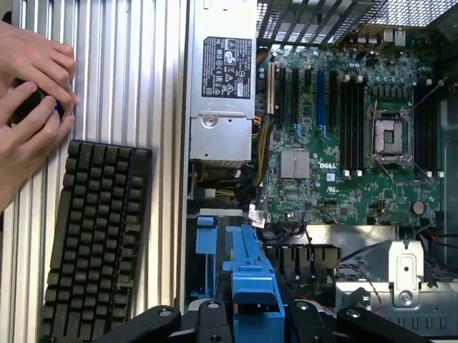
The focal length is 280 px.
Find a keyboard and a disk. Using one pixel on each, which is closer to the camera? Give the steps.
Keyboard: pixel (93, 236), depth ≈ 41.0 cm
Disk: pixel (252, 275), depth ≈ 11.3 cm
Comparison: 11.3 < 41.0
Closer: disk
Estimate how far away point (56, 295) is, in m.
0.406
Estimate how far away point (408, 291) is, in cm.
35.5
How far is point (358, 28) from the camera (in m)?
0.416
